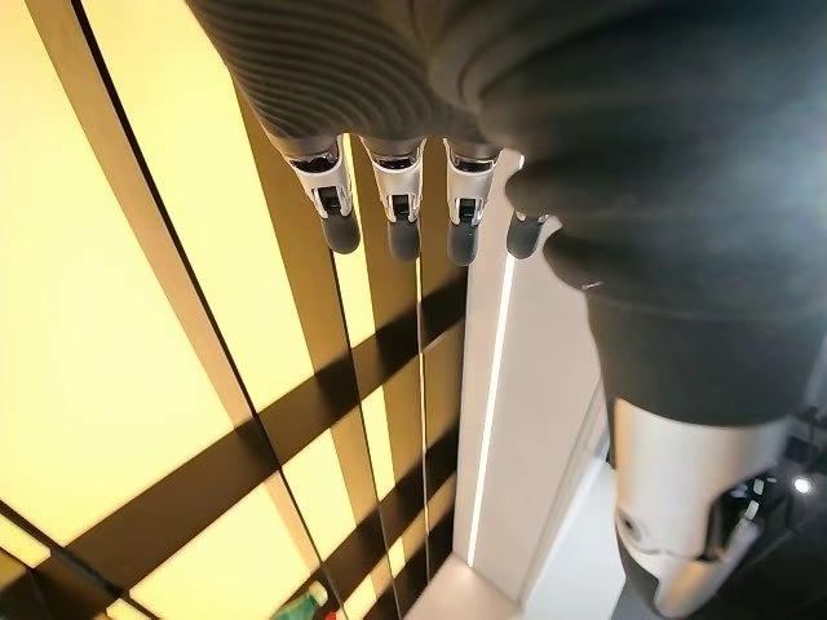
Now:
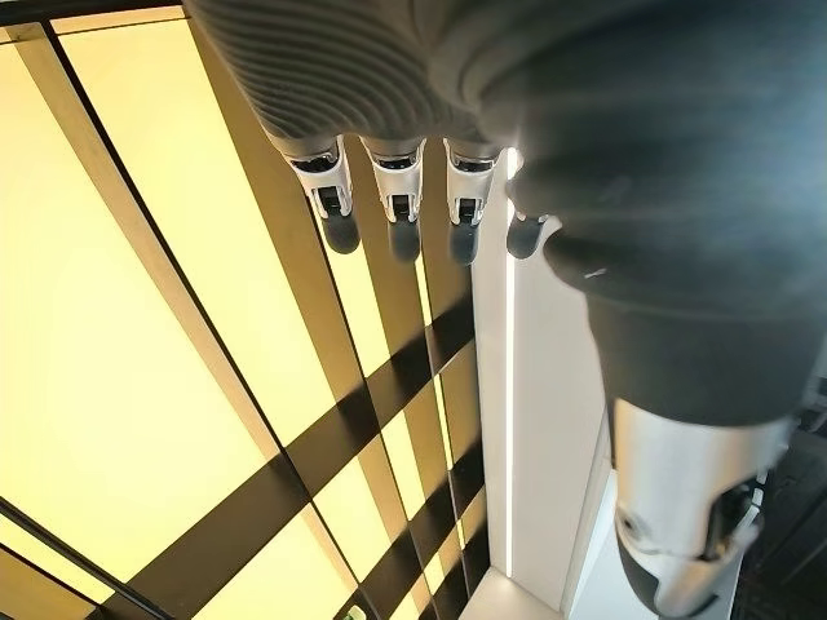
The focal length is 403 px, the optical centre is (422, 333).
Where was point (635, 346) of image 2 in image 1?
on the gripper
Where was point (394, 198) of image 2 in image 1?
on the gripper
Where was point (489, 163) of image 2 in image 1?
on the gripper
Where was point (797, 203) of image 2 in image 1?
on the gripper
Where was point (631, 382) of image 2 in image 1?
on the gripper
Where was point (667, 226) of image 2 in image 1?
on the gripper
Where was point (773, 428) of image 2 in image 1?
on the gripper
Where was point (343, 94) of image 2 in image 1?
on the gripper
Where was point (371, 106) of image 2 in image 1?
on the gripper
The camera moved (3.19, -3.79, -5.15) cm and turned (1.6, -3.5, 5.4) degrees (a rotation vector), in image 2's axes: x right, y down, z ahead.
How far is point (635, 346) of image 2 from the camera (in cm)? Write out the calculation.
Match in image 1: it moves with the camera, so can't triangulate
Depth ≈ 7.2 cm
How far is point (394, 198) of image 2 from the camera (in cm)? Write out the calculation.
Match in image 1: it moves with the camera, so can't triangulate
Depth ≈ 16.0 cm
